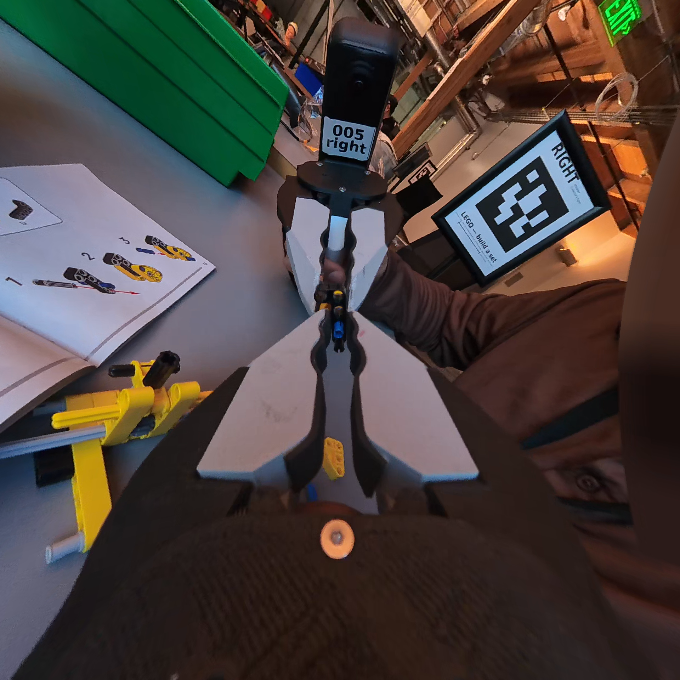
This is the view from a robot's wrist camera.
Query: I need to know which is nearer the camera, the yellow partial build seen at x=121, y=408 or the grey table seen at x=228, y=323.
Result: yellow partial build
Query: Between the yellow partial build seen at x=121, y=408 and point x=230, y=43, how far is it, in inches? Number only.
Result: 19.6
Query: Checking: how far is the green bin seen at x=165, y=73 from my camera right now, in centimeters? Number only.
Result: 24.7
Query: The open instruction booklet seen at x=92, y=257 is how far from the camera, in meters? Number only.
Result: 0.155
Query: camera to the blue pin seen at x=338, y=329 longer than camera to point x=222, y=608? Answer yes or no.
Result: Yes.
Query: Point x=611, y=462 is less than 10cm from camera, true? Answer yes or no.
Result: No.
